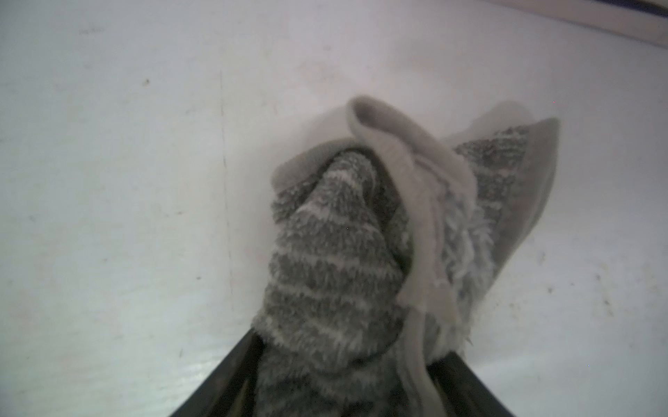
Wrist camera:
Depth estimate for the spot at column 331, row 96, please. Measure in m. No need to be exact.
The camera is 0.09 meters from the spot at column 331, row 96.
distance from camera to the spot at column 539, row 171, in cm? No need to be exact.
That's 9 centimeters.
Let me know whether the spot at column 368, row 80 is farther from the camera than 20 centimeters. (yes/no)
No.
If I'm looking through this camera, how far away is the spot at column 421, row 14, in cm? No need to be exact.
The camera is 9 centimeters from the spot at column 421, row 14.
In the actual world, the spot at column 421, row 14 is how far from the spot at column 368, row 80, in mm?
About 30 millimeters.
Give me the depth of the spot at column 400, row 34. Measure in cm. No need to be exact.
Around 9 centimeters.
